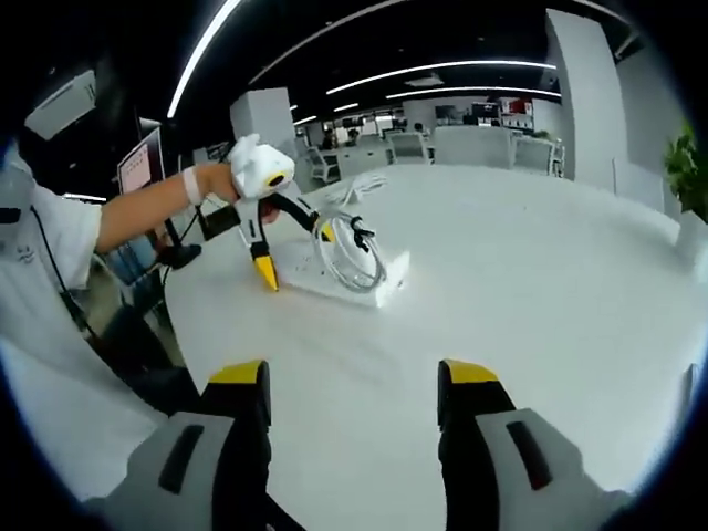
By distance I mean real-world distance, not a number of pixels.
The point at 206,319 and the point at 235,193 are 175 millimeters apart.
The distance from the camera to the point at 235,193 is 271 millimeters.
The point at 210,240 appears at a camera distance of 582 millimeters.
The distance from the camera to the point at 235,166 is 240 millimeters.
